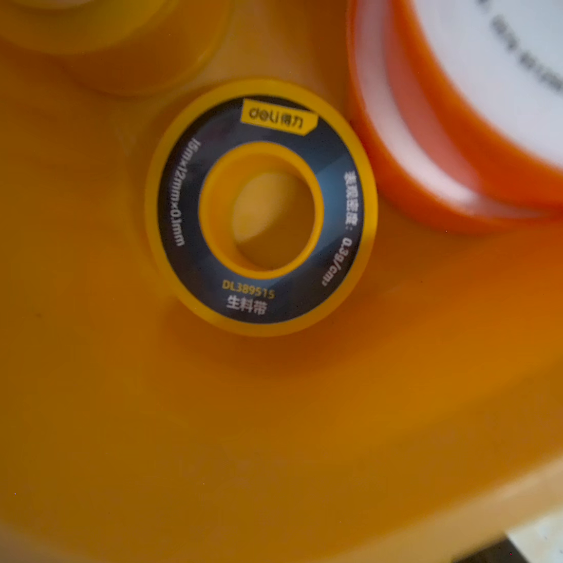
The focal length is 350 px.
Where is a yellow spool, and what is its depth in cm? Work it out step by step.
Pixel: (260, 129)
Opposite edges: (145, 207), (376, 207)
Span in the image = 376 − 145 = 231 px
True span ≈ 5.3 cm
Distance = focal length × true span ÷ span in the image = 350 × 5.3 ÷ 231 = 8.0 cm
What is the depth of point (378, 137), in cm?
6.7
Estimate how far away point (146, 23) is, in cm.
7.3
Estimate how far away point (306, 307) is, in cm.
7.9
